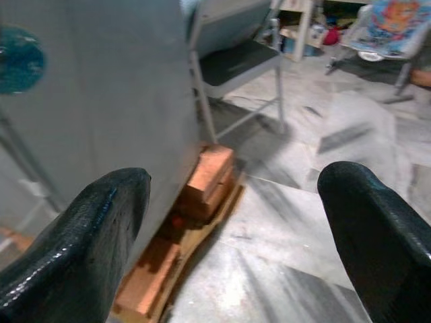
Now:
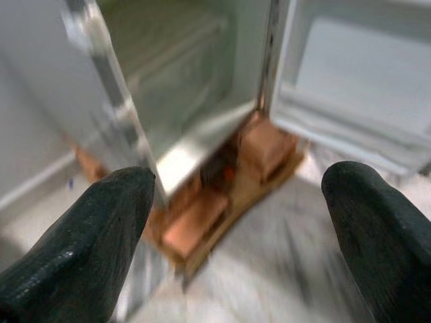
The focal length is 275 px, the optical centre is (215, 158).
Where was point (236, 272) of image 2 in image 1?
[201, 315]
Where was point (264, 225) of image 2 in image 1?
[219, 261]
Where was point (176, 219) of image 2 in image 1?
[130, 277]
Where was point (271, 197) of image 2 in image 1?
[221, 231]
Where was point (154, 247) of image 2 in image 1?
[112, 314]
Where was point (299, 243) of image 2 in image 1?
[255, 269]
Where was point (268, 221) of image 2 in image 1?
[222, 255]
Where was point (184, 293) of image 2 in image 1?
out of view
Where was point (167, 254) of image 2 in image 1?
[127, 318]
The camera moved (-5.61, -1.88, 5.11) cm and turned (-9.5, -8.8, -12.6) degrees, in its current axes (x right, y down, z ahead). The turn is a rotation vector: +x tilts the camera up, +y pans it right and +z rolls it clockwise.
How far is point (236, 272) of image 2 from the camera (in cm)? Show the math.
Same point in image 1: (201, 315)
Lens distortion: small
Without the rotation = (201, 315) rotated by (9.5, 8.8, 12.6) degrees = (216, 257)
Parallax in x = 216 − 236 = -20 px
Pixels from centre = 216 − 215 = 1 px
Depth = (focal length × move right − pixels from centre × move ahead) / parallax = (275 × (-5.61) − 1 × 5.11) / (-20) = (-1542.75 − 5.11) / (-20) = -1547.86 / (-20) = 77.4 cm
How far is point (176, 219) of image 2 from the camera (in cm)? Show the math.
Same point in image 1: (130, 277)
Lens distortion: small
Without the rotation = (130, 277) rotated by (9.5, 8.8, 12.6) degrees = (160, 208)
Parallax in x = 160 − 176 = -16 px
Pixels from centre = 160 − 215 = -55 px
Depth = (focal length × move right − pixels from centre × move ahead) / parallax = (275 × (-5.61) − (-55) × 5.11) / (-16) = (-1542.75 − (-281.05)) / (-16) = -1261.7 / (-16) = 78.9 cm
